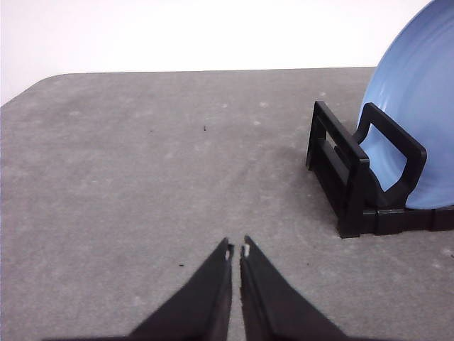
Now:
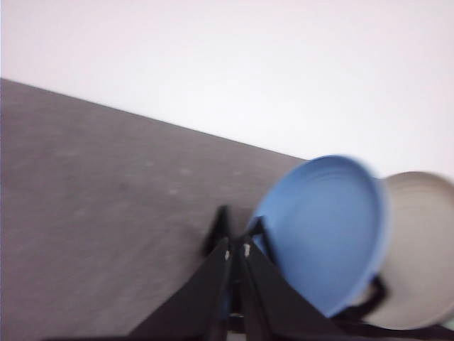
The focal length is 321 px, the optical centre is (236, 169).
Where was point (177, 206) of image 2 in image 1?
[265, 133]
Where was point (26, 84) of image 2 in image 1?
[93, 72]
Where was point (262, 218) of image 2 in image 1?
[372, 104]
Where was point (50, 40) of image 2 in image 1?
[101, 19]
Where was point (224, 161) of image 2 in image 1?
[303, 87]
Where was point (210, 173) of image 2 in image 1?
[291, 100]
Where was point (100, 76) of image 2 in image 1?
[155, 41]
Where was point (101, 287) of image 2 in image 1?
[209, 212]
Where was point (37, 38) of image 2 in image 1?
[89, 21]
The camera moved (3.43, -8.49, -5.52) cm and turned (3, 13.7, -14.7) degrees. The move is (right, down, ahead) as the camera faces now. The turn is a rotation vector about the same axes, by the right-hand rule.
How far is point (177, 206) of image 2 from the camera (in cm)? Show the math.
Match in image 1: (265, 133)
Lens distortion: small
Without the rotation = (265, 133) rotated by (-3, -13.7, 14.7) degrees = (195, 148)
Shift in y = 148 - 206 = -58 px
Pixels from centre = 148 - 169 = -21 px
Depth = (focal length × move down - pixels from centre × move ahead) / shift = (321 × (-8.49) - (-21) × (-5.52)) / (-58) = (-2725.29 - 115.92) / (-58) = -2841.21 / (-58) = 49.0 cm
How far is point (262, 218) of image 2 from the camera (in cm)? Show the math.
Match in image 1: (372, 104)
Lens distortion: small
Without the rotation = (372, 104) rotated by (-3, -13.7, 14.7) degrees = (297, 150)
Shift in y = 150 - 218 = -68 px
Pixels from centre = 150 - 169 = -19 px
Depth = (focal length × move down - pixels from centre × move ahead) / shift = (321 × (-8.49) - (-19) × (-5.52)) / (-68) = (-2725.29 - 104.88) / (-68) = -2830.17 / (-68) = 41.6 cm
